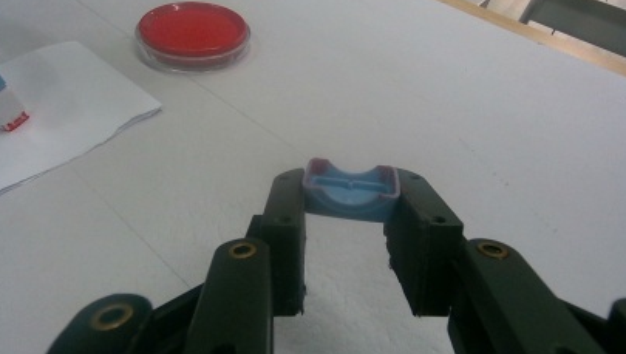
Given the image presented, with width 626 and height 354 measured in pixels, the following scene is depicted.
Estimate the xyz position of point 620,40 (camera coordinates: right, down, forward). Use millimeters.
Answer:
(1215, -538, 1309)

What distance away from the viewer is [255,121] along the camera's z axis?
0.208 meters

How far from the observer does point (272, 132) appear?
20.4cm

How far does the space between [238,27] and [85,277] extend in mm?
197

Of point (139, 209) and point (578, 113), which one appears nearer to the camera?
point (139, 209)

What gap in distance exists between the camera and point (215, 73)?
235 millimetres

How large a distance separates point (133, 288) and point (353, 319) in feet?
0.294

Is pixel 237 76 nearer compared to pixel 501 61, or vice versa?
pixel 237 76

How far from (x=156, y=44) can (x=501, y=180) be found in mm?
239

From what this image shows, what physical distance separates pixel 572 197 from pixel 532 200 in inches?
1.16

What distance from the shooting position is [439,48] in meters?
0.301

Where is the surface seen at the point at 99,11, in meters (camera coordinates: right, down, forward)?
(-0.171, -0.133, 0.270)

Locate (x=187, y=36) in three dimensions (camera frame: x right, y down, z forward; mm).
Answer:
(-89, -100, 238)

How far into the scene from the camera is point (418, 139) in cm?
21.7

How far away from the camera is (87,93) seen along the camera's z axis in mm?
198

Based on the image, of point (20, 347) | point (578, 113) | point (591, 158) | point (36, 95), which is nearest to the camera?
point (20, 347)

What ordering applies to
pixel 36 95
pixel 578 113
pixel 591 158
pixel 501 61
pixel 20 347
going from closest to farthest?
pixel 20 347, pixel 36 95, pixel 591 158, pixel 578 113, pixel 501 61

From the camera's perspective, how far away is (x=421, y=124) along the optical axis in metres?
0.227

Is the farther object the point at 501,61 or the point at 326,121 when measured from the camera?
the point at 501,61

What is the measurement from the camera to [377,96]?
0.242m

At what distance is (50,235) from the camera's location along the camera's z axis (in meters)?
0.144

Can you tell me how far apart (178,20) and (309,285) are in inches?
8.52

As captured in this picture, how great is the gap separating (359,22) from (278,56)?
0.104 m
